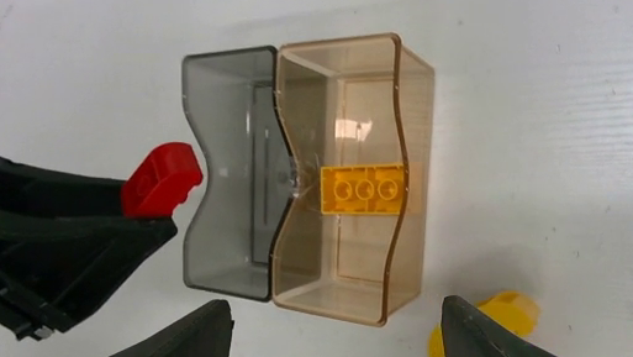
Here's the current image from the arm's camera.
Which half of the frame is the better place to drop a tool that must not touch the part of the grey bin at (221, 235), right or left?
Right.
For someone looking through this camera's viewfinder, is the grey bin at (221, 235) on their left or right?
Left.
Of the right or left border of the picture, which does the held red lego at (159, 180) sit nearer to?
Left.
